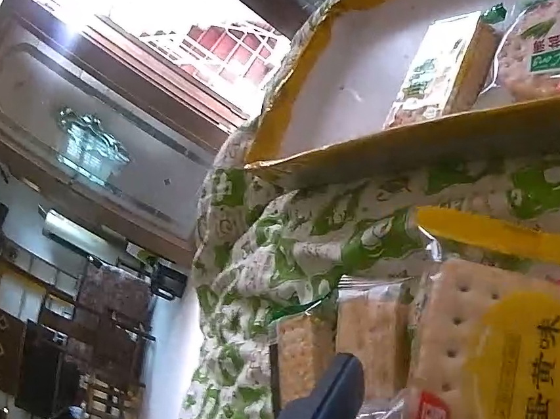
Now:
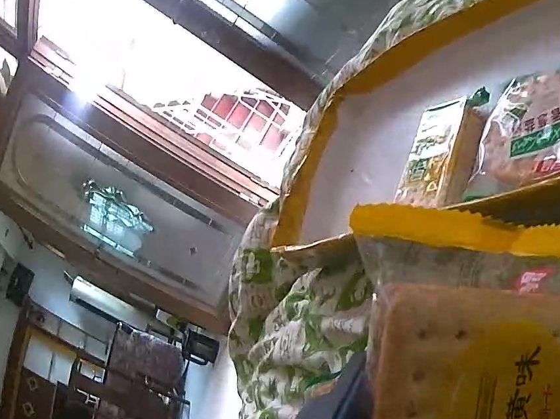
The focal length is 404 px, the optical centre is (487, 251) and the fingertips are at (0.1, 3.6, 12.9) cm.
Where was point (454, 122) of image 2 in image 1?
[464, 38]
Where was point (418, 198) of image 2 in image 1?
[417, 110]
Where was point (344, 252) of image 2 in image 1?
[326, 170]
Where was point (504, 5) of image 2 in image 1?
out of view
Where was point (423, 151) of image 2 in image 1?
[426, 65]
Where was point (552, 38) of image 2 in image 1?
out of view
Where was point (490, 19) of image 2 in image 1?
out of view
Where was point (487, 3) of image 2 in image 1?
out of view
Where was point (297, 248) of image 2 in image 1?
[273, 163]
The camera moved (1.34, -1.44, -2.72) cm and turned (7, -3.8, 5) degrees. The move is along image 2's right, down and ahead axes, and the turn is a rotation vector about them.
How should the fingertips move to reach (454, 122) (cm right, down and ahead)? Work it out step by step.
In image 1: (464, 38)
Lens distortion: too large to triangulate
Estimated depth: about 25.4 cm
Right of the camera: about -2.1 cm
Down from the camera: about -8.4 cm
Offset = (right, down, depth) - fingertips = (-2.1, -8.4, 25.4) - (0.1, 3.6, 12.9) = (-2.2, -12.0, 12.5) cm
Is that point where the fingertips would close? no
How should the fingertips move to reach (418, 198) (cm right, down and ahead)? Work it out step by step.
In image 1: (417, 110)
Lens distortion: too large to triangulate
Estimated depth: about 24.5 cm
Right of the camera = (x - centre x) * depth / focal length = (418 - 487) * 24.5 / 404 = -4.2 cm
Down from the camera = (y - centre y) * depth / focal length = (198 - 251) * 24.5 / 404 = -3.2 cm
Offset = (right, down, depth) - fingertips = (-4.2, -3.2, 24.5) - (0.1, 3.6, 12.9) = (-4.3, -6.8, 11.6) cm
Is that point where the fingertips would close? no
